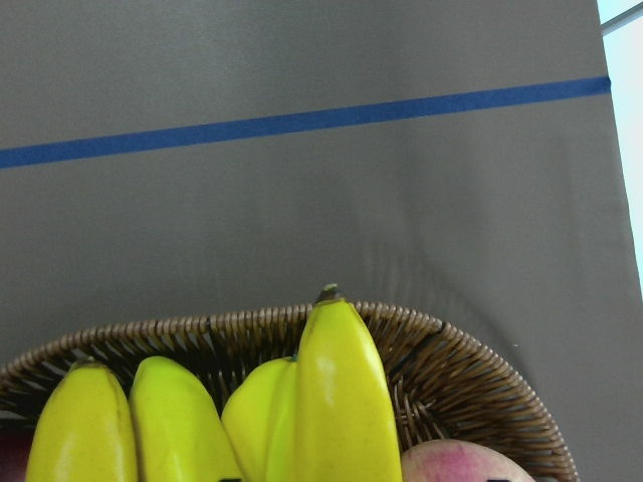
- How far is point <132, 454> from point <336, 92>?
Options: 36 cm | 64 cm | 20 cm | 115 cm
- 20 cm
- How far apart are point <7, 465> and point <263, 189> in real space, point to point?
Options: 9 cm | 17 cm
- 17 cm
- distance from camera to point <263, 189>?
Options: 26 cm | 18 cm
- 26 cm
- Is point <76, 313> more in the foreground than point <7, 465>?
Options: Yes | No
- No
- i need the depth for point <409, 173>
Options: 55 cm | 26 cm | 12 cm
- 26 cm
